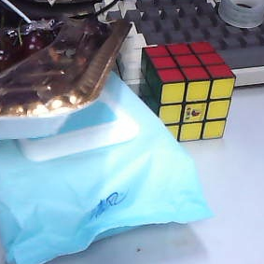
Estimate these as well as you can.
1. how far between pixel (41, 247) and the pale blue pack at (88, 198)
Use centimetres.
3.6
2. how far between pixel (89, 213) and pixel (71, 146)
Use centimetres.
4.6
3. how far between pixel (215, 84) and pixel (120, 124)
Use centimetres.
7.4
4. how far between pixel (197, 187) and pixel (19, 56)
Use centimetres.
15.1
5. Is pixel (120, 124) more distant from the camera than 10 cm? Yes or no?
Yes.
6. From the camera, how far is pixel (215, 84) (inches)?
11.7
